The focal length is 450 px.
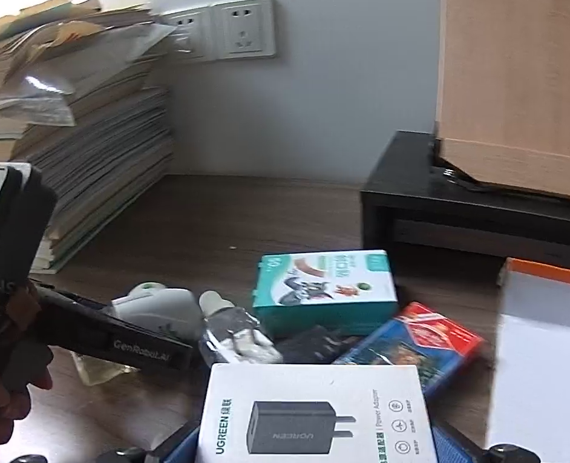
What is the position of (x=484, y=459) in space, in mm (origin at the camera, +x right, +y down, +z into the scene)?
(44, 49, 83)

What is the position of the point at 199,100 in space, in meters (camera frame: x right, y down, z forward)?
(-0.121, -0.190, 0.622)

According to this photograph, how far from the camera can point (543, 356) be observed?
0.270 metres

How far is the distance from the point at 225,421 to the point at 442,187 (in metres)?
0.288

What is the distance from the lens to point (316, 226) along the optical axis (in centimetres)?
47.6

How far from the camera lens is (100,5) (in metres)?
0.537

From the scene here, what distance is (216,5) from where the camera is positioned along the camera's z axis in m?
0.542

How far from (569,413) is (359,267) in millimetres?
185

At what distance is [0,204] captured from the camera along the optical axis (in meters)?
0.162

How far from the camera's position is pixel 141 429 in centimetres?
25.5

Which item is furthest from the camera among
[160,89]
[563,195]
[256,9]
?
[160,89]

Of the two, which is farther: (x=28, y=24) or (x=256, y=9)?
(x=256, y=9)

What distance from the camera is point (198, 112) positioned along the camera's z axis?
63.0 cm

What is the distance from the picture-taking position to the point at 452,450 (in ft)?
0.324

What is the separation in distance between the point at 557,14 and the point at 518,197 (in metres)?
0.199

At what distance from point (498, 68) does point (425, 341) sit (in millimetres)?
254

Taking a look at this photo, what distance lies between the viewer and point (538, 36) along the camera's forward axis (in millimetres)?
344

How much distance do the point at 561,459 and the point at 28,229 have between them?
0.299 m

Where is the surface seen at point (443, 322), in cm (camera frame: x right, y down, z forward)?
(10.8, 6.0, 29.1)

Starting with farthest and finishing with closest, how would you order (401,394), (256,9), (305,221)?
(256,9), (305,221), (401,394)

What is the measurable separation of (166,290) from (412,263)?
21.5 centimetres

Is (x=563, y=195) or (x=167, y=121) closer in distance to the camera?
(x=563, y=195)

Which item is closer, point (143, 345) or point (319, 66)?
point (143, 345)
